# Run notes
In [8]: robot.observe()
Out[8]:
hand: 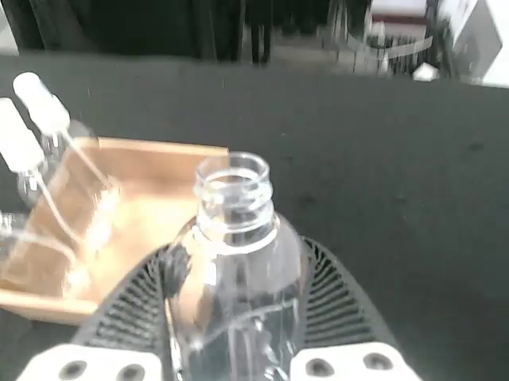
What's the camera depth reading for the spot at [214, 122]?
~40 cm
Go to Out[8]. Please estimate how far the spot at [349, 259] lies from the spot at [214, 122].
~21 cm
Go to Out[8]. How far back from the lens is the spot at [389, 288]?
~29 cm
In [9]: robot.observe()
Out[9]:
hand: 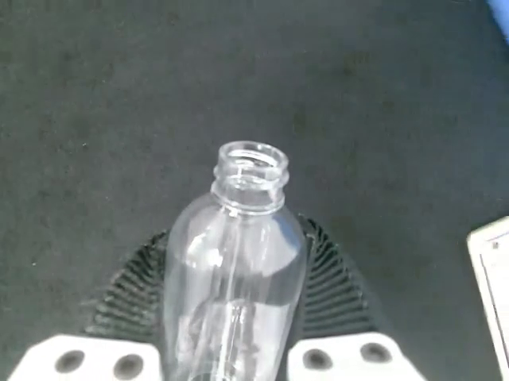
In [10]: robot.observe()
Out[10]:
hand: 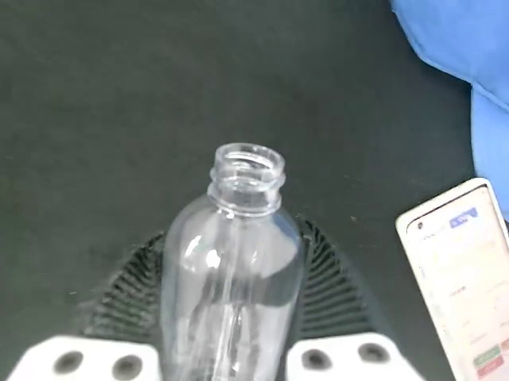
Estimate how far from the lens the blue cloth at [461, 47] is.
~23 cm
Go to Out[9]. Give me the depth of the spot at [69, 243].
~20 cm
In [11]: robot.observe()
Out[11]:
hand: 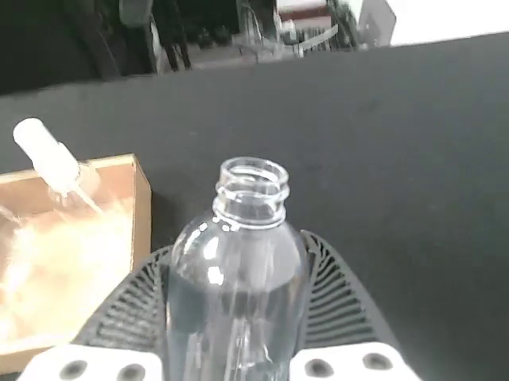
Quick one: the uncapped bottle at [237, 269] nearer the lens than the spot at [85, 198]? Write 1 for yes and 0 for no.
1
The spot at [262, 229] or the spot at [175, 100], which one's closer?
The spot at [262, 229]
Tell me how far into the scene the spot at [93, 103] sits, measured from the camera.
~43 cm
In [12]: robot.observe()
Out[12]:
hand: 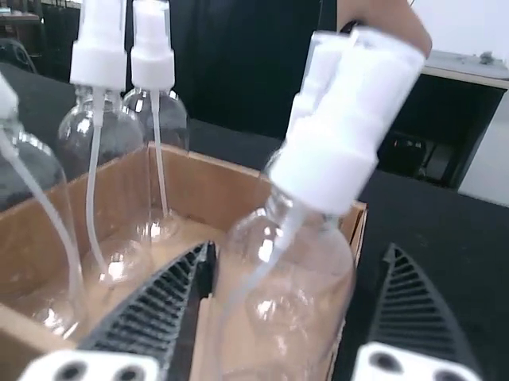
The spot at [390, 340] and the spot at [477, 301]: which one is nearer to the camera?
The spot at [390, 340]
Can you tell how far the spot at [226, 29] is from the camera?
~59 cm
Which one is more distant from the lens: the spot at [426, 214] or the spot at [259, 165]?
The spot at [259, 165]
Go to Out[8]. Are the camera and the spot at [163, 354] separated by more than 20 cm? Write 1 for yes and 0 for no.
0
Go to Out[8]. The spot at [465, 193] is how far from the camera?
~32 cm
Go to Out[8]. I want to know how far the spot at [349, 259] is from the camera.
~30 cm
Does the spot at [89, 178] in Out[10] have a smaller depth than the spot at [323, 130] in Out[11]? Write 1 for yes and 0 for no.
1
